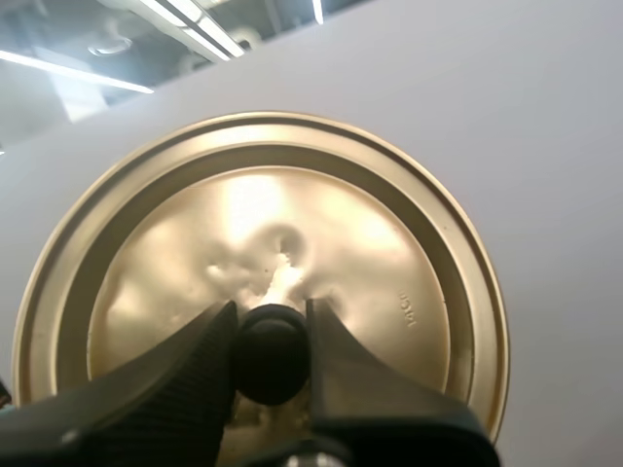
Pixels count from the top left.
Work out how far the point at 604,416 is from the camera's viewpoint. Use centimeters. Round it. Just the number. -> 45
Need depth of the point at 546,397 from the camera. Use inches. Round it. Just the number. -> 18
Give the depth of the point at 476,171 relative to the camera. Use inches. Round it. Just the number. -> 15
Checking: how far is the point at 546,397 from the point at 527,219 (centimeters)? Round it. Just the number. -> 22
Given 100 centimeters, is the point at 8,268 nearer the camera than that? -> yes
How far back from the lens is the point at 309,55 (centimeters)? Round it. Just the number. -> 35
